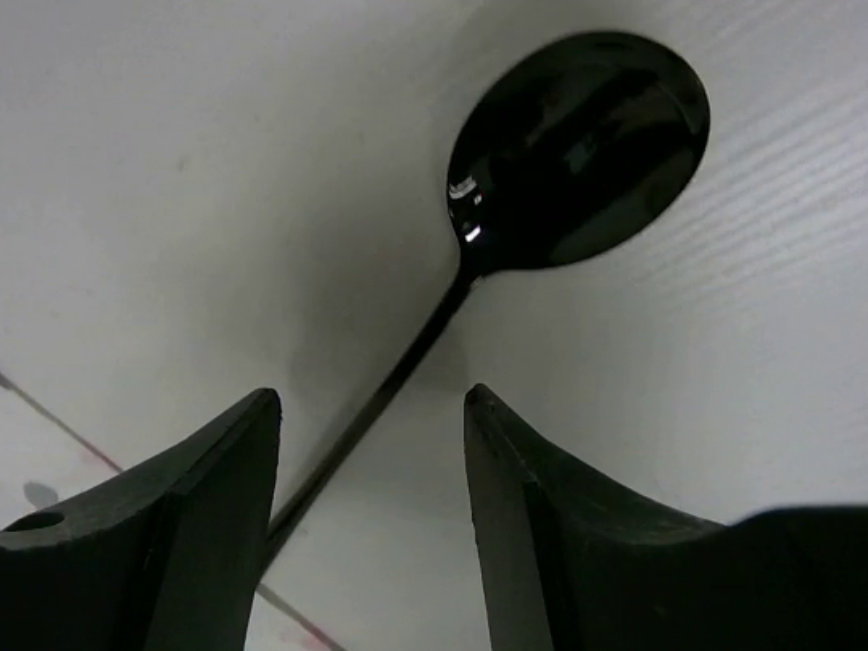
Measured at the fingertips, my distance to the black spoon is 73 mm.
